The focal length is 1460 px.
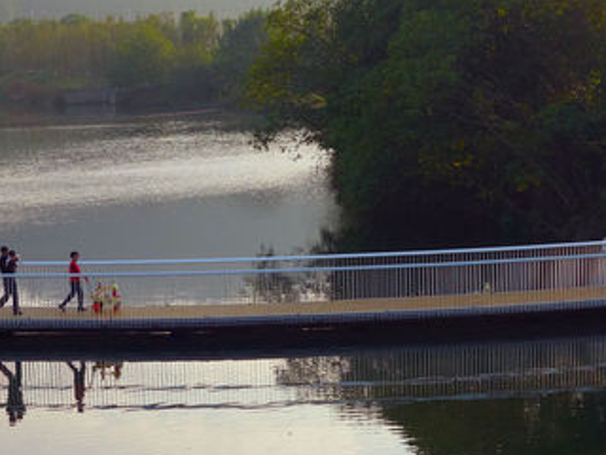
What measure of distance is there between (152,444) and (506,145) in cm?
2121

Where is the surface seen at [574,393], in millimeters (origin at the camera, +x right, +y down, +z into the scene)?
(4416, 2721, 24384)

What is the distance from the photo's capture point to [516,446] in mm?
21059

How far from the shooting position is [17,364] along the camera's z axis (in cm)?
2694

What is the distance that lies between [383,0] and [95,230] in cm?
1149

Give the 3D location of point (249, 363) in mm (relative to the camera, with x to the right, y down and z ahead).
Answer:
(-996, 2508, 26991)

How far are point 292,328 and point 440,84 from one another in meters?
12.2

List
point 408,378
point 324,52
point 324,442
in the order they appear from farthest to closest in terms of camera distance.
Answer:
1. point 324,52
2. point 408,378
3. point 324,442

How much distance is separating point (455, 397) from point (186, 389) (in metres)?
4.52

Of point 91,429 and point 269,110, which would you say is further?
point 269,110

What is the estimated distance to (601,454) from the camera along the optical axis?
20.6 meters

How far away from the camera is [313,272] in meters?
31.2

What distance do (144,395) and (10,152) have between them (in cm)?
5379

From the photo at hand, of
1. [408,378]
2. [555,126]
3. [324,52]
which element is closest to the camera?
[408,378]

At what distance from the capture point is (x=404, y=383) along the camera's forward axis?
25.0 metres

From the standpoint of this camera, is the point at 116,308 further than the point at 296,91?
No

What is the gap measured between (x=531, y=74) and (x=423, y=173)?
164 inches

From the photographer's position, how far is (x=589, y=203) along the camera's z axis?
131 feet

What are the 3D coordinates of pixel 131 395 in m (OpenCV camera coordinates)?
(-2.89, 2.84, 24.46)

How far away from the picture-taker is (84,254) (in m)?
40.5

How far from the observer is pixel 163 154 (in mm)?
71102

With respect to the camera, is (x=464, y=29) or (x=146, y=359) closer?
(x=146, y=359)

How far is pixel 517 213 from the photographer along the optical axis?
42.4 metres
